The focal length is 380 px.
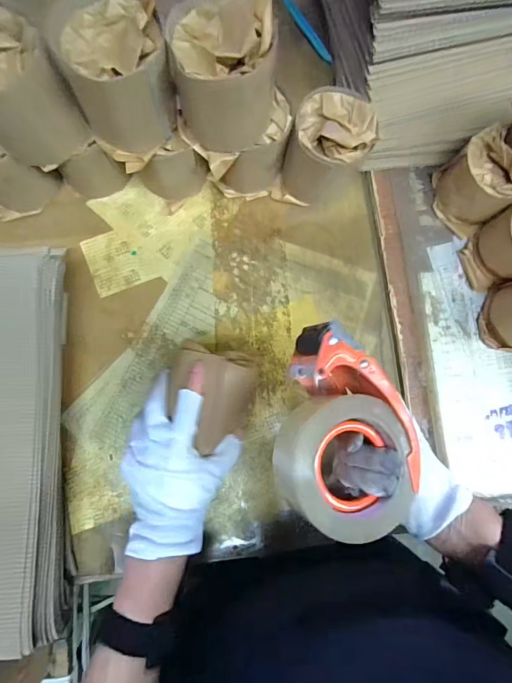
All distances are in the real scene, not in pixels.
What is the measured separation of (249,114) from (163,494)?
0.383 metres

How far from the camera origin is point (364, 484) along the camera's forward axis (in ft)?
1.056

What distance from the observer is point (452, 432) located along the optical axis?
0.499 m

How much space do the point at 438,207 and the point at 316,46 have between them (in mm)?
300

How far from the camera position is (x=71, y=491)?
0.459m

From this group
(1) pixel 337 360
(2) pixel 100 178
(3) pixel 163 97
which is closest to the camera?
(1) pixel 337 360

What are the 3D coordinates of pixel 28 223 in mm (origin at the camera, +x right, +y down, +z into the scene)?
(-303, -157, 509)

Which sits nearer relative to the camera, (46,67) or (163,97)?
(46,67)

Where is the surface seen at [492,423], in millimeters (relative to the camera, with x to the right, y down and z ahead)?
(314, 109, 511)

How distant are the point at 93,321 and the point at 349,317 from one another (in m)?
0.331

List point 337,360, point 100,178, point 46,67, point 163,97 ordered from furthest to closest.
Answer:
point 100,178
point 163,97
point 46,67
point 337,360

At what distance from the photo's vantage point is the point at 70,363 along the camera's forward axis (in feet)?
1.588

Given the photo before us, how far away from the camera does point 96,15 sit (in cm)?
35.2

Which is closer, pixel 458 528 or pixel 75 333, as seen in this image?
pixel 458 528

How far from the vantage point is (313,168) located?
0.511 metres

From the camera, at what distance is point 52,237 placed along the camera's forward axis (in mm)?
525

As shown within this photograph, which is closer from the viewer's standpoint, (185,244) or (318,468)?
(318,468)

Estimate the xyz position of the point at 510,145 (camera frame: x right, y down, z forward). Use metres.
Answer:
(0.300, -0.232, 0.457)

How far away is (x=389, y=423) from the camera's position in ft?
1.046

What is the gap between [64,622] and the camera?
0.411 metres

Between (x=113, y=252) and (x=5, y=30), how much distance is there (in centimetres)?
22.8

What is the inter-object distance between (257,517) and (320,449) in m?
0.207

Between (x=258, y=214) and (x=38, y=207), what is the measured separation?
0.946 feet
